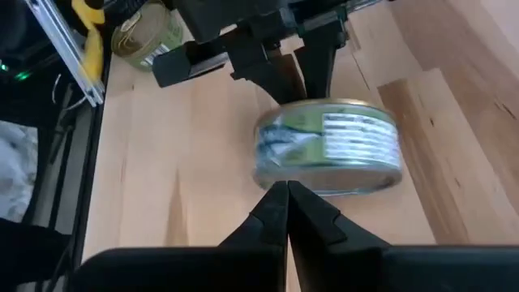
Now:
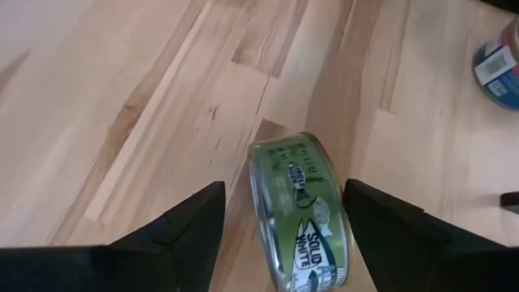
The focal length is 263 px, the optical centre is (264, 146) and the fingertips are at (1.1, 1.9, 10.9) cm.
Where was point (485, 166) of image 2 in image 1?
out of view
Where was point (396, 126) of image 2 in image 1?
out of view
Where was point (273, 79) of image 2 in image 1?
[358, 53]
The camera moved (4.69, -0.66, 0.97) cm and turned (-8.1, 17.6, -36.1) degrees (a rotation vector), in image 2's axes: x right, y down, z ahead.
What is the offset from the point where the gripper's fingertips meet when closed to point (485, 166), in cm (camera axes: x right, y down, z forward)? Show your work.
Match in image 1: out of view, so can't triangulate
Estimated depth: about 22.2 cm
Right of the camera: about 18.9 cm
Down from the camera: about 1.8 cm
From the fingertips = (right, down, depth) - fingertips = (18.9, 1.8, 22.2) - (1.1, 1.9, 10.9) = (17.8, -0.1, 11.3) cm
Between the fingers? no
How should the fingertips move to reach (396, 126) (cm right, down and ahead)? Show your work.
Match in image 1: out of view, so can't triangulate
Estimated depth: about 22.5 cm
Right of the camera = (x - centre x) * depth / focal length = (396 - 264) * 22.5 / 263 = 11.3 cm
Down from the camera = (y - centre y) * depth / focal length = (126 - 146) * 22.5 / 263 = -1.7 cm
From the fingertips = (right, down, depth) - fingertips = (11.3, -1.7, 22.5) - (1.1, 1.9, 10.9) = (10.2, -3.6, 11.6) cm
Between the fingers? no
